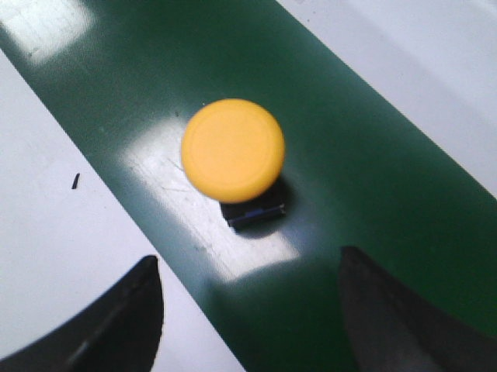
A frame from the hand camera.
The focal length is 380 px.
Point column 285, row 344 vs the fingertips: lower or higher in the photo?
Lower.
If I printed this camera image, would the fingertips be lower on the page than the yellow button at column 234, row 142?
Yes.
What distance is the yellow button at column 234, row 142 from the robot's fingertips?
About 47 mm.
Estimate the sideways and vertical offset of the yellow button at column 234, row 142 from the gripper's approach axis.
7 mm left / 36 mm up.
